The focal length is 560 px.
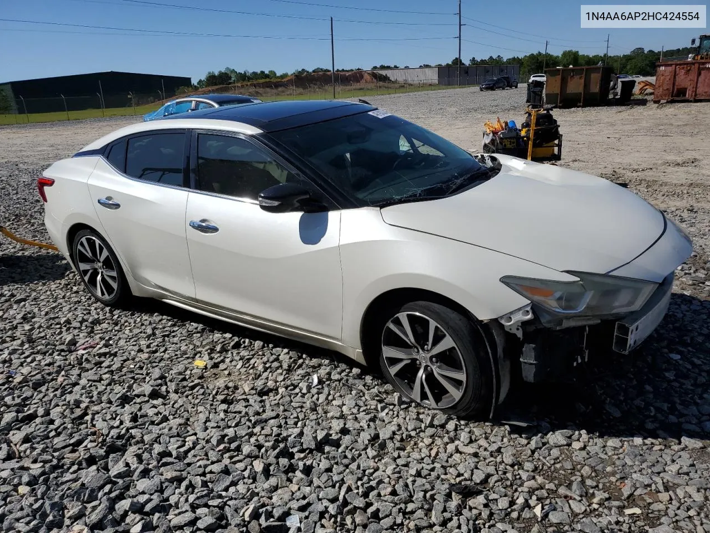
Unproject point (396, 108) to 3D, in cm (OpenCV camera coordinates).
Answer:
(244, -933, 3310)

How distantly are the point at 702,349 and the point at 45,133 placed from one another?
3482cm

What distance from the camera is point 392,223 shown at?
125 inches

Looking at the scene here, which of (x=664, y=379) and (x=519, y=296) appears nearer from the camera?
(x=519, y=296)

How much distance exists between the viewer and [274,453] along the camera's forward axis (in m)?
3.07

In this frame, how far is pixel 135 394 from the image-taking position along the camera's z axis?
12.4 ft

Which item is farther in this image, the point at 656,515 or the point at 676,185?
the point at 676,185

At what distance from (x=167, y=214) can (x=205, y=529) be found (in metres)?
2.32

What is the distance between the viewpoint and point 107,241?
15.6ft

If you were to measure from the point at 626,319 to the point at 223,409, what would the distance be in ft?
7.92

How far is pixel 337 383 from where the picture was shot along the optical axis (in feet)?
12.3

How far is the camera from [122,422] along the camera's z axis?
348 centimetres

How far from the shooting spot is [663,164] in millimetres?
11278

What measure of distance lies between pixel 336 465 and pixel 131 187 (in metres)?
2.79

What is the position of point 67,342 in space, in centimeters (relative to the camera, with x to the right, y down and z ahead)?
(-237, 62, 460)

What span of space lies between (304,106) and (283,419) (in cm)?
242

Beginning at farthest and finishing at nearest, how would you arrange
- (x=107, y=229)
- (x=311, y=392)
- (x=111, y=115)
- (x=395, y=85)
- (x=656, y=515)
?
(x=395, y=85)
(x=111, y=115)
(x=107, y=229)
(x=311, y=392)
(x=656, y=515)

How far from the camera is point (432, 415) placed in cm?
328

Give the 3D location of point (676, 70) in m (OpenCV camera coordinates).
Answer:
(14.18, -8.65, 24.67)

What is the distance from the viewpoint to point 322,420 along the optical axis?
133 inches

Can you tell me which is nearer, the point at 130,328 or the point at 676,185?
the point at 130,328

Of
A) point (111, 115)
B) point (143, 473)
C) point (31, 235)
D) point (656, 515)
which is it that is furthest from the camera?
point (111, 115)

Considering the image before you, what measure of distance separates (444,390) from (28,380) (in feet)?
9.84
